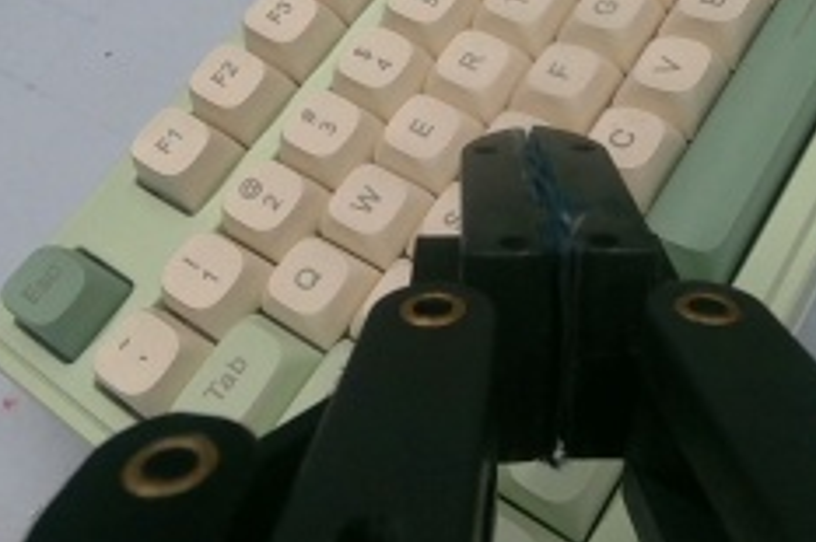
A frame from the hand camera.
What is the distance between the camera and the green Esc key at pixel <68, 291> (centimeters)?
14.7 cm.
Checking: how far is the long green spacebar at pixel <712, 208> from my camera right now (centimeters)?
13.3 cm.
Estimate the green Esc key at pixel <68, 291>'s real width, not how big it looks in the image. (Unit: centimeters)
1.9 cm.
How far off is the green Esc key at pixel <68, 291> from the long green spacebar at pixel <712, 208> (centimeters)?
12.3 cm.
